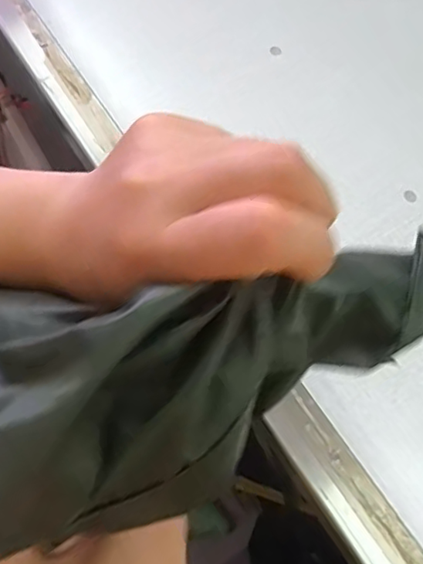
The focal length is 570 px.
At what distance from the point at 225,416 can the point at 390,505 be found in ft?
1.361

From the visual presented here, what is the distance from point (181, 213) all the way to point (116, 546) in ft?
0.451

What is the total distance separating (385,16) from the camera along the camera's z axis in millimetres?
753

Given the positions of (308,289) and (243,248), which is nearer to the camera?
(243,248)

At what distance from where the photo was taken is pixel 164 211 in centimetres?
16.6

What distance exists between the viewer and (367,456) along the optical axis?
546mm

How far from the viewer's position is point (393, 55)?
0.730 metres

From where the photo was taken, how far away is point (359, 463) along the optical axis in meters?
0.543

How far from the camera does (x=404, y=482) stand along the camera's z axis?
543mm

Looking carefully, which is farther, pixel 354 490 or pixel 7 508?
pixel 354 490

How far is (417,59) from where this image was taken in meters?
0.735

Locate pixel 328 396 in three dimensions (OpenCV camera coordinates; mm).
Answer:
(104, 101, 555)

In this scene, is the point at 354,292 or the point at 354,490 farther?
the point at 354,490

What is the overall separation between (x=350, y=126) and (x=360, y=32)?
0.148 metres

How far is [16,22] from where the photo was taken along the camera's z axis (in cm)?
64.9

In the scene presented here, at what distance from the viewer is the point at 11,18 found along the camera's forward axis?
25.63 inches

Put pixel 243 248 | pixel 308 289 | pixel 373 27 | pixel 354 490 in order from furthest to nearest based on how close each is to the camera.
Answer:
pixel 373 27
pixel 354 490
pixel 308 289
pixel 243 248

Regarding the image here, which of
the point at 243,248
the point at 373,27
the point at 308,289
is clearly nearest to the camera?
the point at 243,248

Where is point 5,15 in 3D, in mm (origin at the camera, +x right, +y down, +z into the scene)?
(-256, -330, 655)

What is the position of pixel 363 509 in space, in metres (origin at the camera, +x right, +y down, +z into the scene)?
(0.126, 0.189, 0.534)

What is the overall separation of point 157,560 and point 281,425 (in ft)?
1.065

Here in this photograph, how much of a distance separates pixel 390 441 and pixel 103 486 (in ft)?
1.431

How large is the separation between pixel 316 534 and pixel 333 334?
1.164 metres
